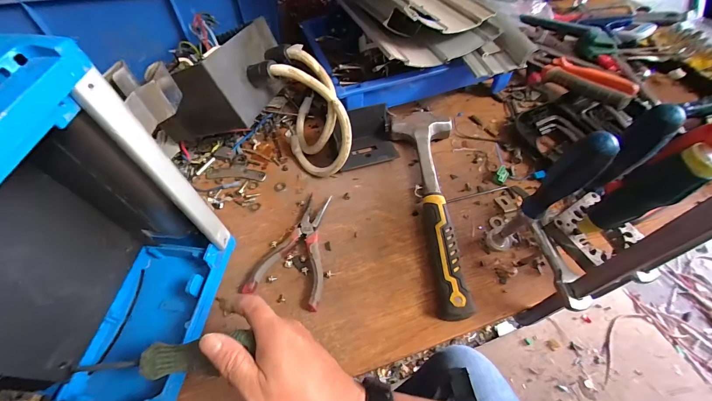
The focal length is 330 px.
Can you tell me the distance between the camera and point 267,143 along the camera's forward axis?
503 millimetres

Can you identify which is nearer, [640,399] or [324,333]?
[324,333]

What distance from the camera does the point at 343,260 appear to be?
402mm

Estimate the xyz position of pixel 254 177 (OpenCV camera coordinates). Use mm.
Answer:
(-147, -33, 472)

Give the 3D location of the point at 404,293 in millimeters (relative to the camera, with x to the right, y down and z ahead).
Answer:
(56, 107, 377)

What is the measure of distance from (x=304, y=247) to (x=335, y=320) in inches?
3.67

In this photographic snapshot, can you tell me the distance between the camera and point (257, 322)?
26.1 cm

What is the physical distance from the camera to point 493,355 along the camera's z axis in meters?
0.928

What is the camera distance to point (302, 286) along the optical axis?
384 mm

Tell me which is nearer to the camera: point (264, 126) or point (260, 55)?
point (260, 55)

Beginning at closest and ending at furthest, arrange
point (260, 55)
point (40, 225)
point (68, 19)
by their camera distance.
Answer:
point (40, 225)
point (260, 55)
point (68, 19)

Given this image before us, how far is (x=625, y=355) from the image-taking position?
88.8 centimetres

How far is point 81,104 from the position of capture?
0.203 meters

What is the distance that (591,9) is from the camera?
0.660m

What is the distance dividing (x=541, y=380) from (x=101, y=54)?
119.5cm

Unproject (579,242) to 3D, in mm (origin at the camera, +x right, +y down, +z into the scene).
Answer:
(211, 39, 308)

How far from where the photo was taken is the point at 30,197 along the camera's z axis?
26.9 centimetres

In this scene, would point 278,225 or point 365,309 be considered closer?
point 365,309

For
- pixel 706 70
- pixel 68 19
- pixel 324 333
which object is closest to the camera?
pixel 324 333

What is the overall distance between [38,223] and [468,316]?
411mm

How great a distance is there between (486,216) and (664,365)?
2.910 feet

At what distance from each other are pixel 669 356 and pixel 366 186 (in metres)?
1.020

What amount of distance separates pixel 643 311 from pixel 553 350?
0.308 meters
